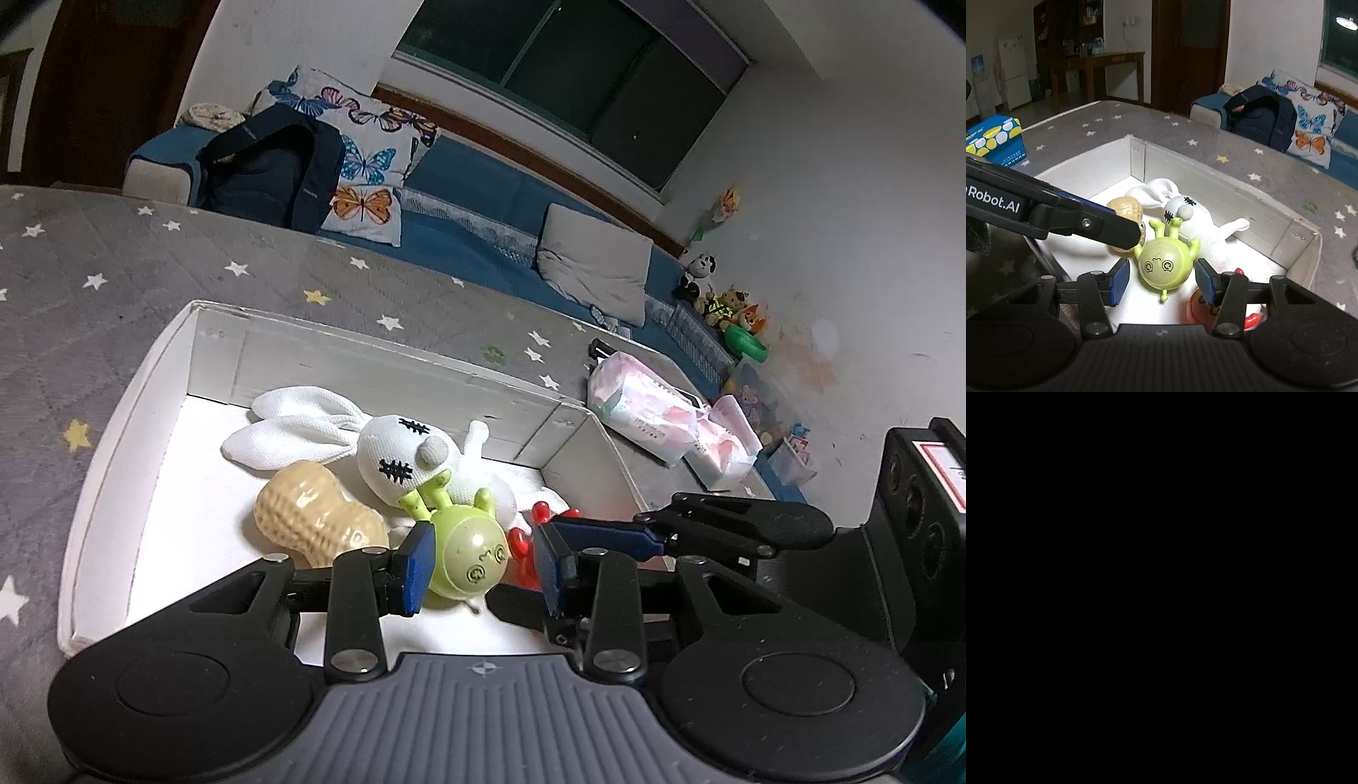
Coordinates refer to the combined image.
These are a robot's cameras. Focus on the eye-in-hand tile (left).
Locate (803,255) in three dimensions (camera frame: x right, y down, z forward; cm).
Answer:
(168.8, -89.9, 182.8)

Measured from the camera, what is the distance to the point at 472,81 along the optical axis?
6.132ft

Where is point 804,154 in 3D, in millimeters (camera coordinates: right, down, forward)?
(1847, -1573, 1756)

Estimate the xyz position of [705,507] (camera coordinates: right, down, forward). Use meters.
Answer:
(0.107, 0.041, 0.198)

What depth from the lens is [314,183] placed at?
100.2 cm

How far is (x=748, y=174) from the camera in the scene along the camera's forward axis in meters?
2.112

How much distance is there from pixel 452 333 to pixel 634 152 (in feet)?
9.450

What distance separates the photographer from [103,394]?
7.94 inches

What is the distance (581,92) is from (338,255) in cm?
262.3

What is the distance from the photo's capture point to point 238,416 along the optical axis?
0.247 meters

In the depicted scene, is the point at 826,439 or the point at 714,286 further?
the point at 714,286

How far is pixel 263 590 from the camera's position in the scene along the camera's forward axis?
3.07 inches

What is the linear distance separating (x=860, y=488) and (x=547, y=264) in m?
1.793

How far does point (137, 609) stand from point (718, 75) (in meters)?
3.627

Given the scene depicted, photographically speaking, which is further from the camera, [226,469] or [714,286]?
[714,286]

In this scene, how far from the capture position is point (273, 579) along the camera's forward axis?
3.27 inches

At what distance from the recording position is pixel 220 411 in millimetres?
242

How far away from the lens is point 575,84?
211.7cm

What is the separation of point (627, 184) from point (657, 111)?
1.995 feet

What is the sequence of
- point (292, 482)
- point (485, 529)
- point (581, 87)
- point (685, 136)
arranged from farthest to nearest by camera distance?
point (685, 136) → point (581, 87) → point (485, 529) → point (292, 482)

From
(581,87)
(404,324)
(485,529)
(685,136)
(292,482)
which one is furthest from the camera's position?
(685,136)

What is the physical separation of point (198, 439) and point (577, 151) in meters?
2.711

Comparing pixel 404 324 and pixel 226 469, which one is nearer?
pixel 226 469
